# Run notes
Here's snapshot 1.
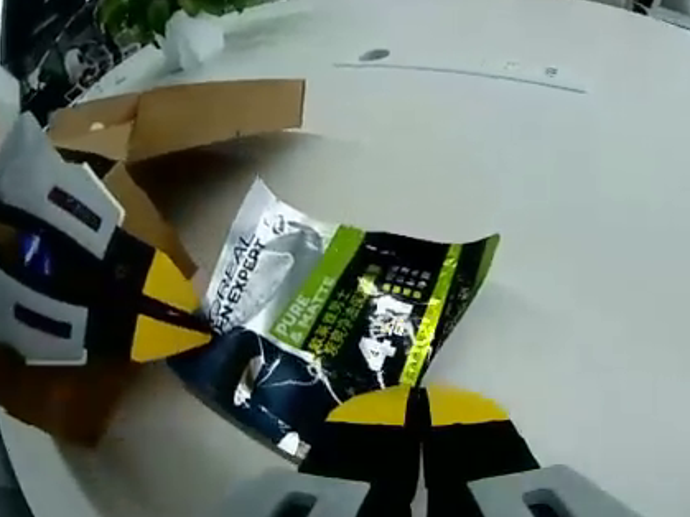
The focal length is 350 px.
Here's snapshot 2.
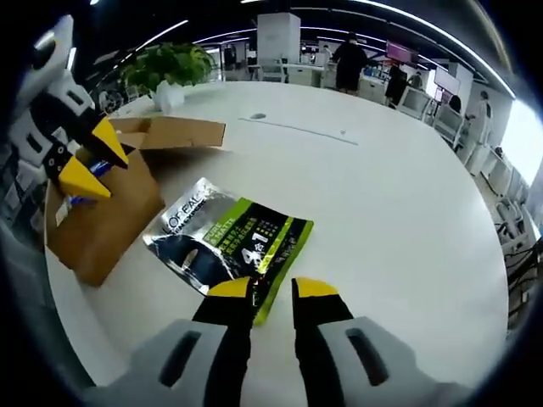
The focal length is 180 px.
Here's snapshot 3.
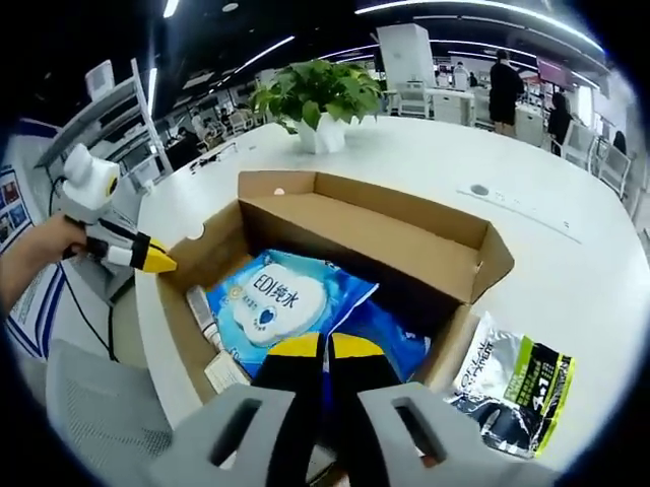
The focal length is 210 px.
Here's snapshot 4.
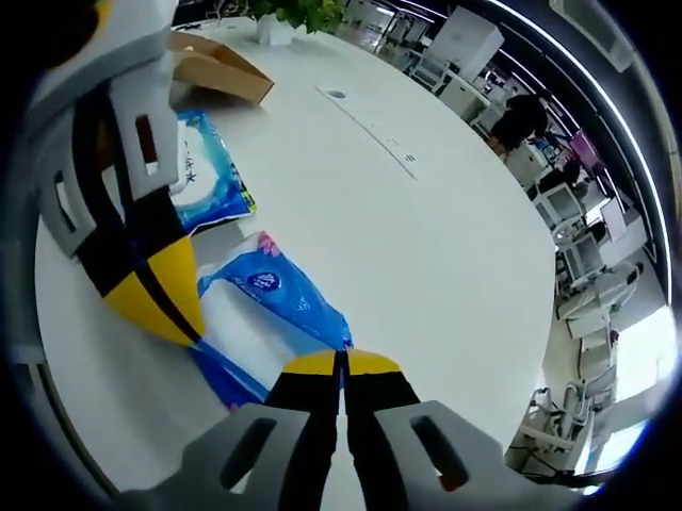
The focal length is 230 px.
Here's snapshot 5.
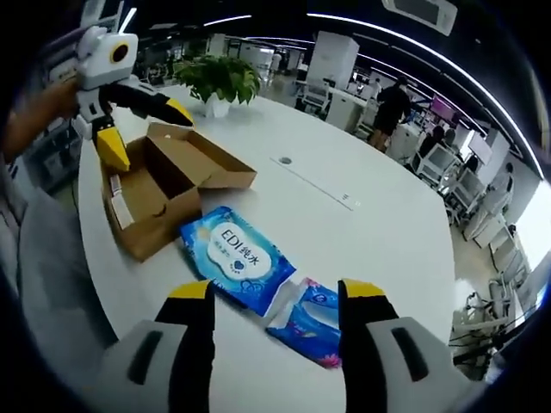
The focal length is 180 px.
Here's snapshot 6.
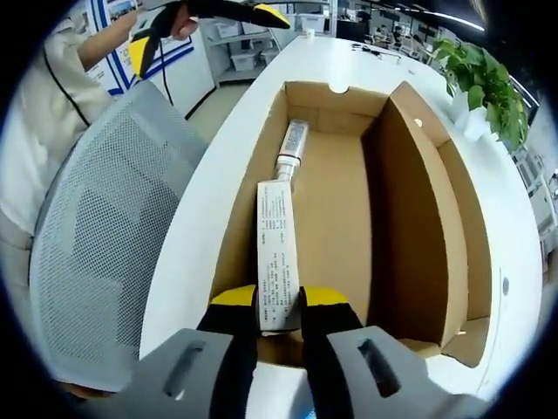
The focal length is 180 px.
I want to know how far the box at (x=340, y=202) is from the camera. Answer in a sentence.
Seen from the camera, the box at (x=340, y=202) lies at a depth of 21.1 centimetres.
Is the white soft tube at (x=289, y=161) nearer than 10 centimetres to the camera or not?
no
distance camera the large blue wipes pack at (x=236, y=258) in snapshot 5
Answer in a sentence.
Along the camera's viewing axis, the large blue wipes pack at (x=236, y=258) in snapshot 5 is 26.1 centimetres out.
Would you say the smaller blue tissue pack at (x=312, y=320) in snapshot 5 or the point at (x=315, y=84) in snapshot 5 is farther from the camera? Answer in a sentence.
Out of the smaller blue tissue pack at (x=312, y=320) in snapshot 5 and the point at (x=315, y=84) in snapshot 5, the one further from the camera is the point at (x=315, y=84) in snapshot 5.
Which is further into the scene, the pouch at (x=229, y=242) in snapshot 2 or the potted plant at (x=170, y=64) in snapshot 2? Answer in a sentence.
In terms of distance to the camera, between the pouch at (x=229, y=242) in snapshot 2 and the potted plant at (x=170, y=64) in snapshot 2 the larger belongs to the potted plant.
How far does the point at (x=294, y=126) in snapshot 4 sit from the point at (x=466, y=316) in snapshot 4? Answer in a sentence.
As the crow flies, the point at (x=466, y=316) in snapshot 4 to the point at (x=294, y=126) in snapshot 4 is 34.9 centimetres.
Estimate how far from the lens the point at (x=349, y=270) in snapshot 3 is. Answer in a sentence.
The point at (x=349, y=270) in snapshot 3 lies at roughly 17.4 centimetres from the camera.
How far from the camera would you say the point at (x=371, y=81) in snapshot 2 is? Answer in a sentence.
From where the picture was taken, the point at (x=371, y=81) in snapshot 2 is about 192.5 centimetres away.
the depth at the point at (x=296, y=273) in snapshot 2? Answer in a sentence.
The estimated depth of the point at (x=296, y=273) in snapshot 2 from the camera is 15.3 centimetres.
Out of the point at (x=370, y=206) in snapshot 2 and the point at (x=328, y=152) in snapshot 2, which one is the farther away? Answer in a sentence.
Between the point at (x=328, y=152) in snapshot 2 and the point at (x=370, y=206) in snapshot 2, the one that lies farther from the camera is the point at (x=328, y=152) in snapshot 2.
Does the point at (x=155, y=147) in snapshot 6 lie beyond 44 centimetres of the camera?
no
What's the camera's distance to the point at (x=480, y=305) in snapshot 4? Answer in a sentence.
The point at (x=480, y=305) in snapshot 4 has a depth from the camera of 25.8 centimetres.
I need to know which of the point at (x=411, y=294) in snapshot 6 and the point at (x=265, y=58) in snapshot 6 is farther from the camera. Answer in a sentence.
Ranking the point at (x=411, y=294) in snapshot 6 and the point at (x=265, y=58) in snapshot 6 by depth, the farther comes out as the point at (x=265, y=58) in snapshot 6.
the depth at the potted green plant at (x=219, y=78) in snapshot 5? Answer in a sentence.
Looking through the camera, the potted green plant at (x=219, y=78) in snapshot 5 is about 56.6 centimetres away.
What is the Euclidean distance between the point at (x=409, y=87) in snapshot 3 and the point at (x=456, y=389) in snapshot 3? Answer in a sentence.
The 3D distance between the point at (x=409, y=87) in snapshot 3 and the point at (x=456, y=389) in snapshot 3 comes to 338.1 centimetres.
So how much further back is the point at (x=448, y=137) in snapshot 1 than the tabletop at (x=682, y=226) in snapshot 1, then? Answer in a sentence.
Along the optical axis, the point at (x=448, y=137) in snapshot 1 is offset behind the tabletop at (x=682, y=226) in snapshot 1 by 10.0 centimetres.
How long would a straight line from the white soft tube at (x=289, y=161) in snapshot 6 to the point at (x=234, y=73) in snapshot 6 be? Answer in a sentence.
The Euclidean distance from the white soft tube at (x=289, y=161) in snapshot 6 to the point at (x=234, y=73) in snapshot 6 measures 246.2 centimetres.
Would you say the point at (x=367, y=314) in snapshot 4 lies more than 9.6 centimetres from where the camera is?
yes
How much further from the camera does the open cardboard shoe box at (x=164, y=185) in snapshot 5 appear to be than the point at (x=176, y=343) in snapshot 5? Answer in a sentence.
Along the optical axis, the open cardboard shoe box at (x=164, y=185) in snapshot 5 is offset behind the point at (x=176, y=343) in snapshot 5 by 33.2 centimetres.
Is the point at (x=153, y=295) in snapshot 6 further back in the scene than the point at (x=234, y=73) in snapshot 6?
no
